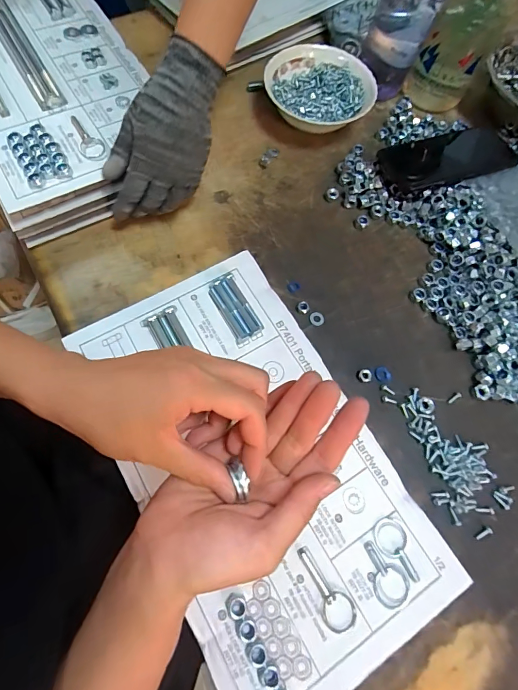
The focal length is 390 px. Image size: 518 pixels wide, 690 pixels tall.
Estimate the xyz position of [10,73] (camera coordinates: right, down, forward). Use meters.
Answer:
(-0.303, -0.331, 0.420)

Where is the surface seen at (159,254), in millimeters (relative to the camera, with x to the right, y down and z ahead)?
(-117, -108, 438)

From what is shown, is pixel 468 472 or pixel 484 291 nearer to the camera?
pixel 468 472

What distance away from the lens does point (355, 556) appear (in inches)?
14.52

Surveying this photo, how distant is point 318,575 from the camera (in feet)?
1.163

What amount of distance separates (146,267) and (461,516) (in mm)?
405

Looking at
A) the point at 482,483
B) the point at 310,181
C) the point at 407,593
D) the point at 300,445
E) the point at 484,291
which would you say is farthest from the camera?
the point at 310,181

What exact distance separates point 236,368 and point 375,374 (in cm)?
23.0

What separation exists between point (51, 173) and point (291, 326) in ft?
1.003

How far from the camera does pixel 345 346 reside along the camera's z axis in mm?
433

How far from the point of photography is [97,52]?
0.450 m

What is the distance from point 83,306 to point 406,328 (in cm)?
35.9

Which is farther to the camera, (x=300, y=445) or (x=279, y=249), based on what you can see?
(x=279, y=249)

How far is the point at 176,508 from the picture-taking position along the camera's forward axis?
0.788 ft

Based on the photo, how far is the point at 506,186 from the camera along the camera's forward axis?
48.9 centimetres

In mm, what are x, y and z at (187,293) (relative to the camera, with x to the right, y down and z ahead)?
(-81, -60, 423)

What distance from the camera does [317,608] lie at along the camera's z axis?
35.4 centimetres

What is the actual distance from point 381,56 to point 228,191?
0.301 m

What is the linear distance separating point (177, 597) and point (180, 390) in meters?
0.109

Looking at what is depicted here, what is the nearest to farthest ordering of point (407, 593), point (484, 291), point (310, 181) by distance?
point (407, 593) < point (484, 291) < point (310, 181)

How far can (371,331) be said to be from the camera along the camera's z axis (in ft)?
1.455

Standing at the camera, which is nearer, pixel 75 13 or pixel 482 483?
pixel 482 483

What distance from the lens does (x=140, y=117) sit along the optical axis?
0.347 m
